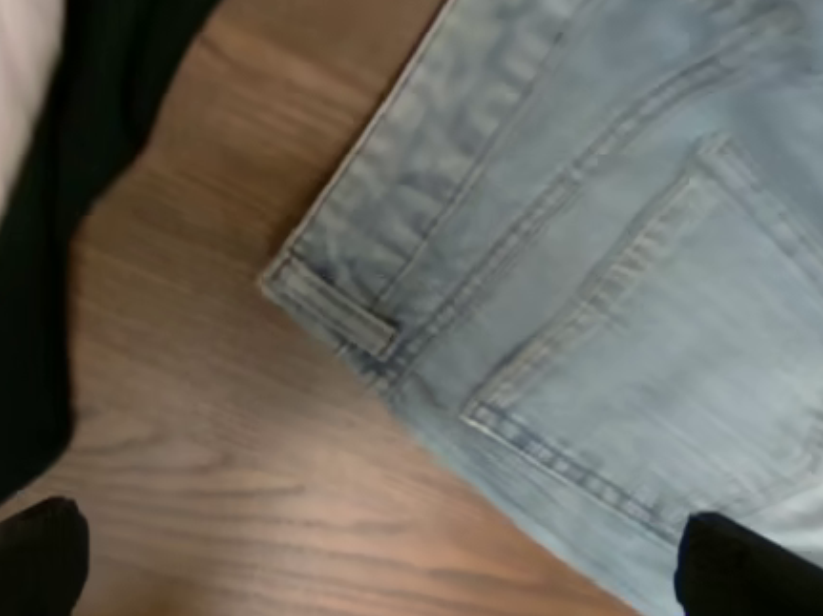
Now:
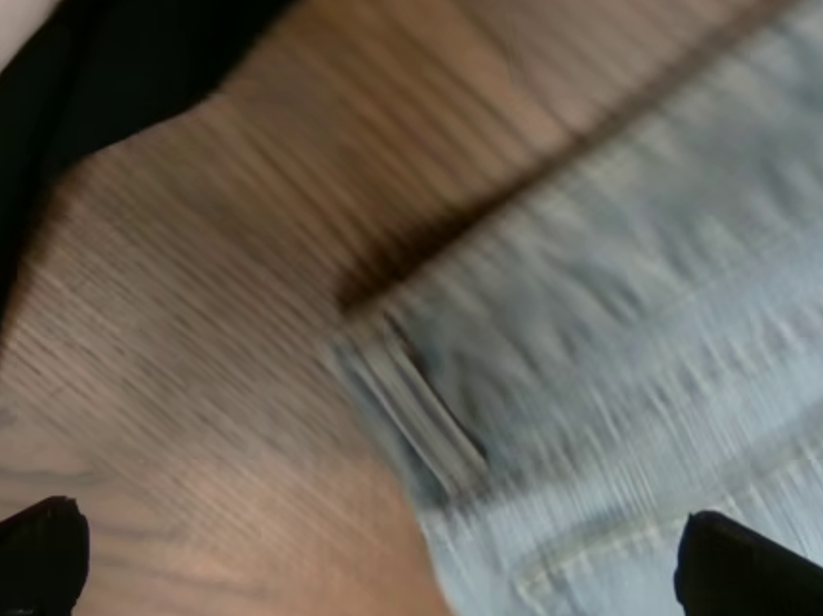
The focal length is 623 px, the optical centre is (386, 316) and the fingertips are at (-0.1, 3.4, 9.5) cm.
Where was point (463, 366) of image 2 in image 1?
[352, 267]
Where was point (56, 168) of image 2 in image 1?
[66, 228]
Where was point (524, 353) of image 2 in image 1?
[390, 246]
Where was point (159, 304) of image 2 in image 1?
[159, 298]
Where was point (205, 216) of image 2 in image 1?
[168, 229]
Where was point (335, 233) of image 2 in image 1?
[253, 213]
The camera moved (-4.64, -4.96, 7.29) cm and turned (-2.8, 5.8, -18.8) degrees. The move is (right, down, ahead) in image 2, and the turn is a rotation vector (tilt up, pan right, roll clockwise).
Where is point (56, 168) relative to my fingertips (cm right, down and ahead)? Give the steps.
Match in image 1: (66, 228)
Lens distortion: small
Corrected for the turn = (66, 228) rotated by (2.8, -5.8, 18.8) degrees = (33, 75)
Shift in y = 75 - 168 = -93 px
Pixels from centre = 75 - 316 = -241 px
Depth = (focal length * move down - pixels from centre * move ahead) / shift = (623 * (-4.96) - (-241) * 7.29) / (-93) = (-3090.08 - (-1756.89)) / (-93) = -1333.19 / (-93) = 14.3 cm
Right of the camera = (x - centre x) * depth / focal length = (56 - 386) * 14.3 / 623 = -7.6 cm
Down from the camera = (y - centre y) * depth / focal length = (168 - 316) * 14.3 / 623 = -3.4 cm
From the fingertips = (right, down, depth) - fingertips = (-7.6, -3.4, 14.3) - (-0.1, 3.4, 9.5) = (-7.5, -6.8, 4.8) cm
Is that point where the fingertips would close? no
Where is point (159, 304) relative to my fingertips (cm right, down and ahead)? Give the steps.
Match in image 1: (159, 298)
Lens distortion: small
Corrected for the turn = (159, 298) rotated by (2.8, -5.8, 18.8) degrees = (108, 180)
Shift in y = 180 - 304 = -124 px
Pixels from centre = 180 - 316 = -136 px
Depth = (focal length * move down - pixels from centre * move ahead) / shift = (623 * (-4.96) - (-136) * 7.29) / (-124) = (-3090.08 - (-991.44)) / (-124) = -2098.64 / (-124) = 16.9 cm
Right of the camera = (x - centre x) * depth / focal length = (159 - 386) * 16.9 / 623 = -6.2 cm
Down from the camera = (y - centre y) * depth / focal length = (304 - 316) * 16.9 / 623 = -0.3 cm
From the fingertips = (right, down, depth) - fingertips = (-6.2, -0.3, 16.9) - (-0.1, 3.4, 9.5) = (-6.1, -3.7, 7.4) cm
Is that point where the fingertips would close? no
